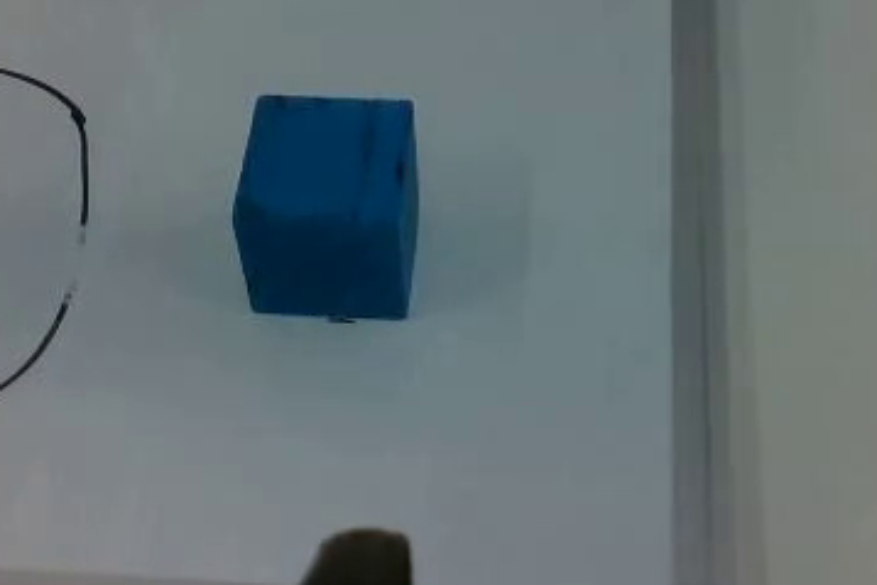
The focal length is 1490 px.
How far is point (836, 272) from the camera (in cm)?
49.0
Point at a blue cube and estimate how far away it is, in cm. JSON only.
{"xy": [327, 184], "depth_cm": 44.1}
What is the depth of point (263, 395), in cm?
45.8
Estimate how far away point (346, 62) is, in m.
0.551
